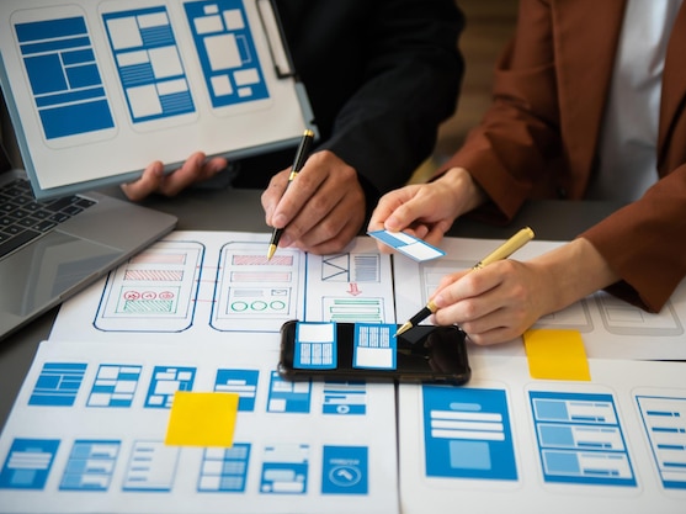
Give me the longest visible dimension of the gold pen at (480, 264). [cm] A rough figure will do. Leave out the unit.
14
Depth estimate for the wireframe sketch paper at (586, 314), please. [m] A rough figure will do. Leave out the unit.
0.87
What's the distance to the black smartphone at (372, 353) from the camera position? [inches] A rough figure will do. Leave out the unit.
31
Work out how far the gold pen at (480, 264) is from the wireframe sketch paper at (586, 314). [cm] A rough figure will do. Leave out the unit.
10
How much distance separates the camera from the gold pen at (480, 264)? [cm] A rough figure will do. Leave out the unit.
84
